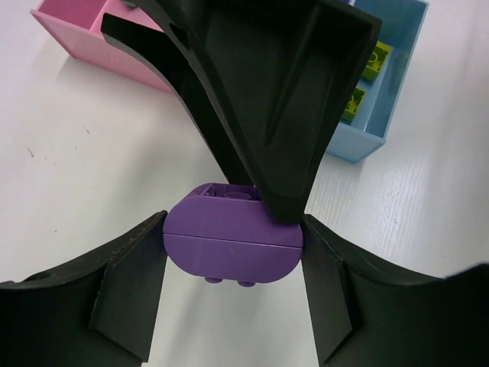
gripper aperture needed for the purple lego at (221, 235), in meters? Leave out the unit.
0.061
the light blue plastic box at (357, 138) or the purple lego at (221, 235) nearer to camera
purple lego
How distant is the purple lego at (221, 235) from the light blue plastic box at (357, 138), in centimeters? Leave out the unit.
19.7
